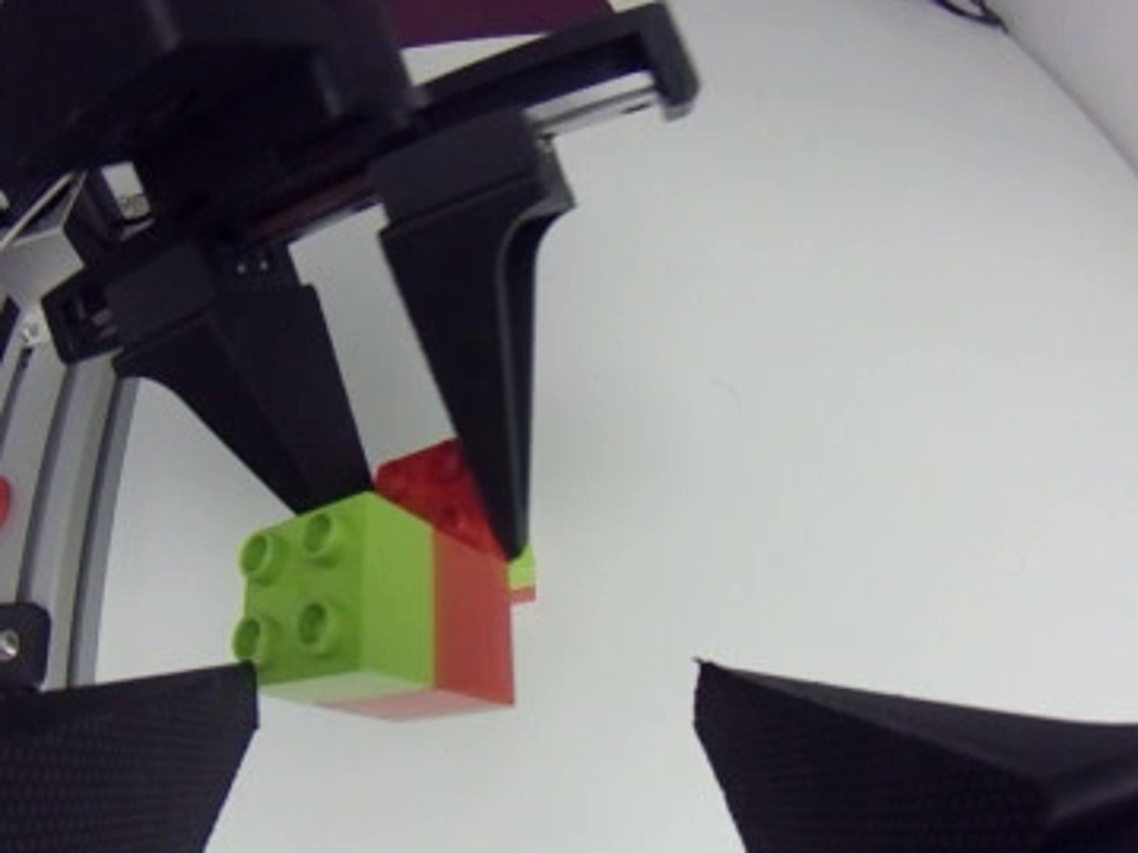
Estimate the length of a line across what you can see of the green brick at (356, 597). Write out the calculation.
Actual size ≈ 3.4 cm
Opposite edges: (245, 597), (432, 597)
Size in pixels = 432 − 245 = 187 px
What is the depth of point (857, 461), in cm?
32.1
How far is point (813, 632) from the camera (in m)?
0.285
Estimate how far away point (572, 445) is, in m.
0.334
